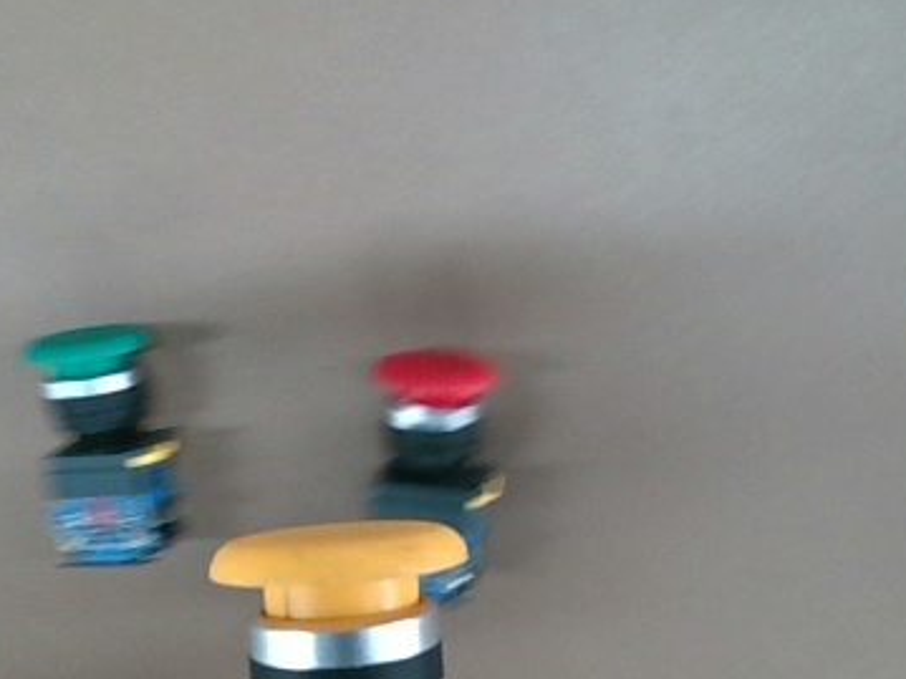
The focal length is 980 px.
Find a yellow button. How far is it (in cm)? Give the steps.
Pixel: (336, 564)
Endpoints: (210, 571), (445, 571)
Apparent span = 445 - 210 = 235 px
Actual span ≈ 3.7 cm
Depth = focal length · actual span / apparent span = 980 · 3.7 / 235 = 15.4 cm
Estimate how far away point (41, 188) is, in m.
0.329
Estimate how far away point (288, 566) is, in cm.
14.7
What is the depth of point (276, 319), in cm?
33.1
